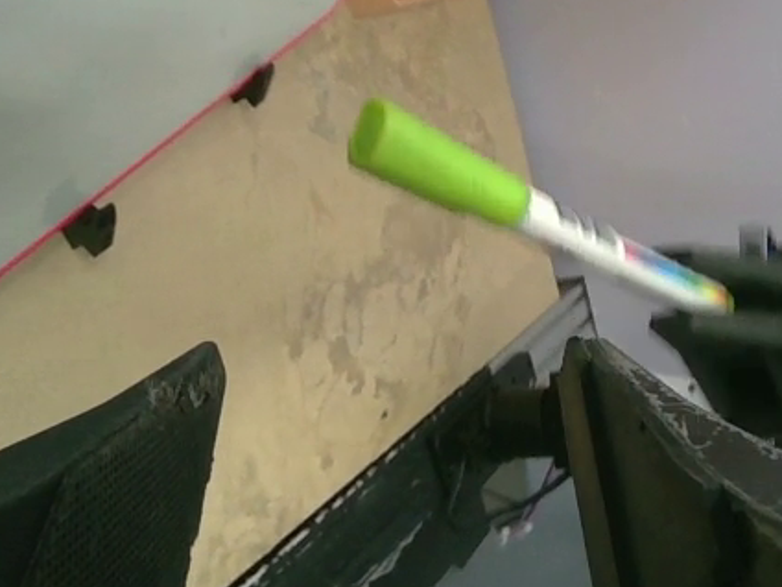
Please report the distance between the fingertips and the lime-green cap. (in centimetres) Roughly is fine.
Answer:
4 cm.
